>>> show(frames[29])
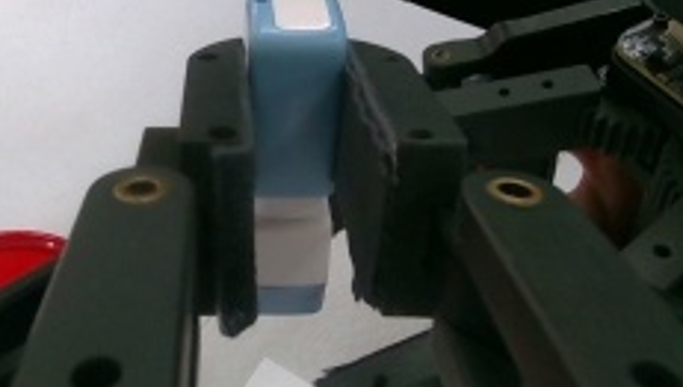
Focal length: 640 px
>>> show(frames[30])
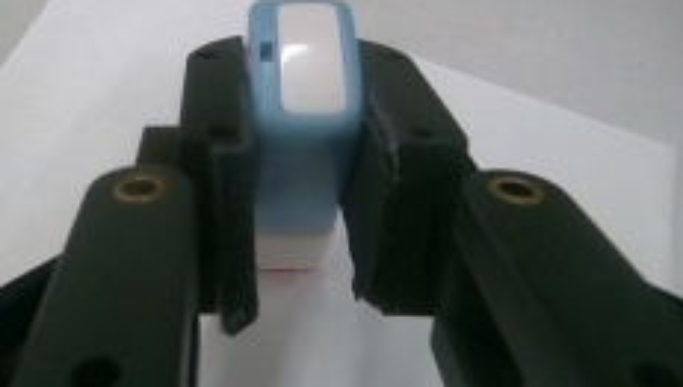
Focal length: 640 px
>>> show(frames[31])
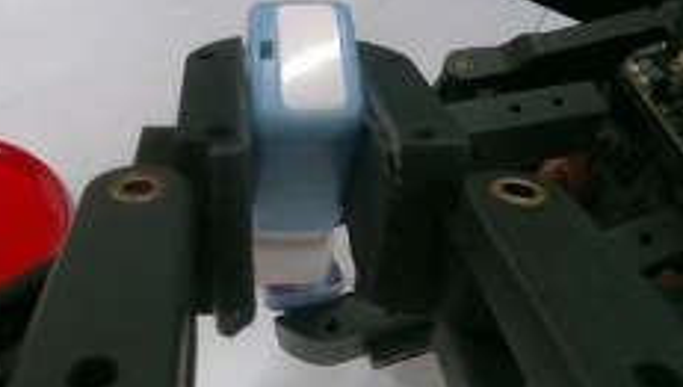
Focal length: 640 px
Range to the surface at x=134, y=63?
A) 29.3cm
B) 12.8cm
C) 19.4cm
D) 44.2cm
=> A
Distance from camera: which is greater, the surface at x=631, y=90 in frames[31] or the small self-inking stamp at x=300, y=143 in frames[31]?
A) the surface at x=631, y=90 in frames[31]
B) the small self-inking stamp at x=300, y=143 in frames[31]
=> A
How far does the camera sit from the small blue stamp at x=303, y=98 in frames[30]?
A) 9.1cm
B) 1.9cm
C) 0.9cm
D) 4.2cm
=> A
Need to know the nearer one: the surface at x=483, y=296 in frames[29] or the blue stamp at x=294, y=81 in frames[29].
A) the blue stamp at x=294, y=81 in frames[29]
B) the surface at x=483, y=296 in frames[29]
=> B
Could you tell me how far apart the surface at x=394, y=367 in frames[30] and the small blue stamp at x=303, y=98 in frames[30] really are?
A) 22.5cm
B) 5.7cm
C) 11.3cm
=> B
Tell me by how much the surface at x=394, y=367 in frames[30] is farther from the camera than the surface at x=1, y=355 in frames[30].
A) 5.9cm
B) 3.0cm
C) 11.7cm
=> A
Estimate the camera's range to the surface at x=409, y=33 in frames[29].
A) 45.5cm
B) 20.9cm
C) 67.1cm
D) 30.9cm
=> A
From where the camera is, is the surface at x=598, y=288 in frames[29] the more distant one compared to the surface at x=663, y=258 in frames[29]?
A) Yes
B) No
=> B
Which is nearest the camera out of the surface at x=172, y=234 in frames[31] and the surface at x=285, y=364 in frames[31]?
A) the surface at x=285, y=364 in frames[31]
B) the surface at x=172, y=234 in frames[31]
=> B
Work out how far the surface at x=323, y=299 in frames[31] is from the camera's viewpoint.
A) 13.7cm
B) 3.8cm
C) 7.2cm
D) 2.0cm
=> A
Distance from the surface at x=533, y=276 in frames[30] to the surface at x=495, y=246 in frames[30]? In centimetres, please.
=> 0.6cm
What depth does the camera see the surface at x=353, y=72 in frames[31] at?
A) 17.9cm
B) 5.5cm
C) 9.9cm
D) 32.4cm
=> C
